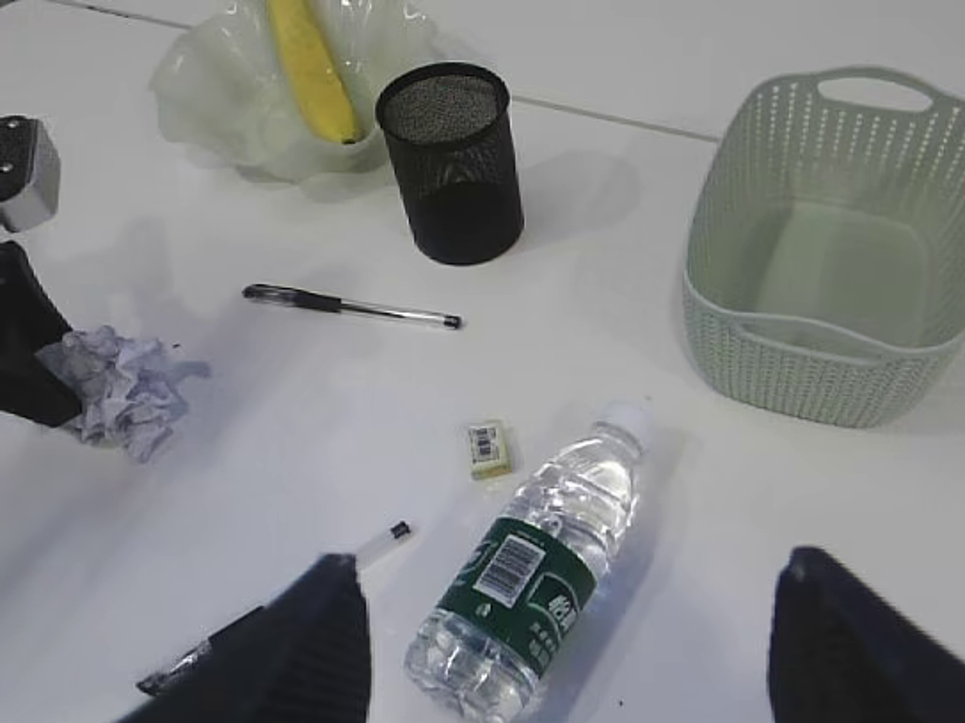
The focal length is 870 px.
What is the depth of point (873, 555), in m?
0.46
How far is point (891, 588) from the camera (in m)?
0.45
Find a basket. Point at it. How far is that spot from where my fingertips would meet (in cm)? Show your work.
Where the fingertips would meet: at (564, 574), depth ~ 12.1 cm
Basket: at (843, 238), depth ~ 58.8 cm
Ahead = object depth - fingertip depth = 58.8 - 12.1 = 46.7 cm
Right of the fingertips ~ 18.3 cm
Down from the fingertips ~ -12.8 cm
Straight-line distance = sqrt(ahead**2 + right**2 + down**2) = sqrt(46.7**2 + 18.3**2 + (-12.8)**2) = 51.8 cm
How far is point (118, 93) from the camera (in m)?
0.76
